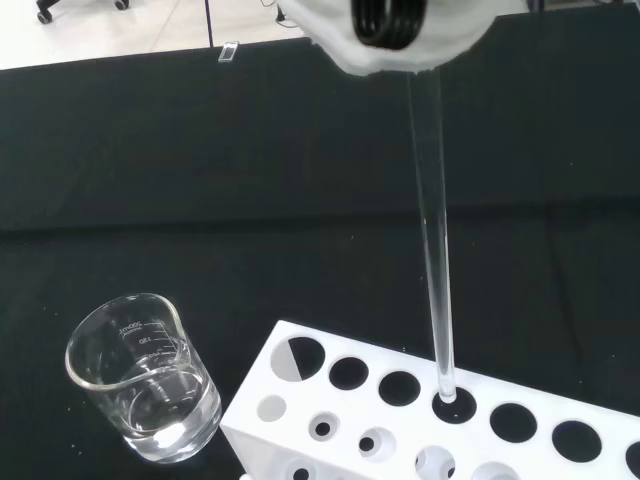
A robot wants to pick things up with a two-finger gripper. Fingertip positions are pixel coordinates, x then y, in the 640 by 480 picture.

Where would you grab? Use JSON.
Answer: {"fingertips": [[71, 410], [203, 324]]}

